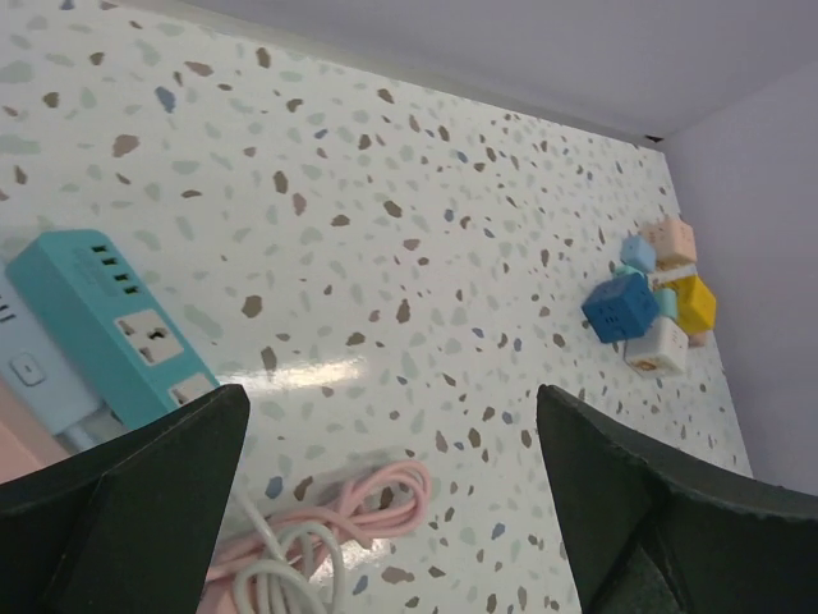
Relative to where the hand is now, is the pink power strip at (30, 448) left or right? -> left
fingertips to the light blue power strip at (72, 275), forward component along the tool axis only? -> approx. 11.6 cm
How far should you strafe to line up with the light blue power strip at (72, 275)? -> 18.1 cm to the left
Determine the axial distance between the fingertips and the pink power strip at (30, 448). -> approx. 3.8 cm
